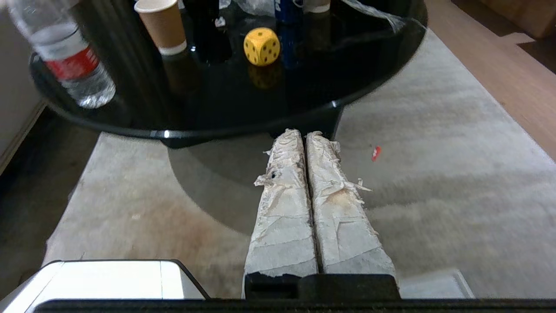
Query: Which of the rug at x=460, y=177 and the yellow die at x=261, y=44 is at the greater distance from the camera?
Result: The rug
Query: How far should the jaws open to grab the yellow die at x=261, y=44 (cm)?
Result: 6.5cm
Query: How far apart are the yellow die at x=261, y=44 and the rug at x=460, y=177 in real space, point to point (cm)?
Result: 69.4cm
